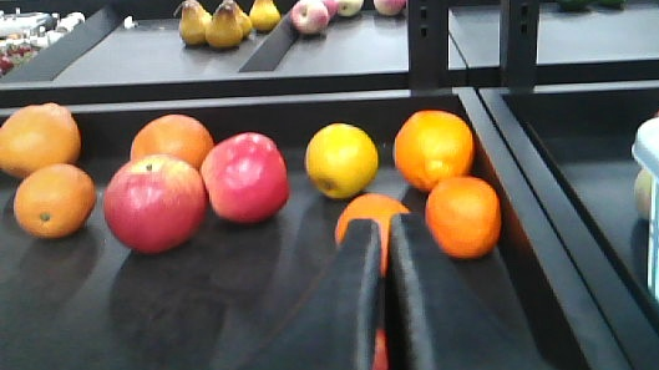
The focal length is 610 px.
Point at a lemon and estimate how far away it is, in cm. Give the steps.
Location: (341, 157)
Opposite edges: (312, 179), (371, 140)
Size in pixels = √((371 − 312)² + (179 − 140)²) = 71 px
Physical size ≈ 7.9 cm
Distance from the camera = focal length × physical size ÷ size in pixels = 610 × 7.9 ÷ 71 = 67.9 cm
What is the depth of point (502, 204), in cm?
58.6
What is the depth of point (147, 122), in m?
0.82
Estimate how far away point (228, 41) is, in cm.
129.8
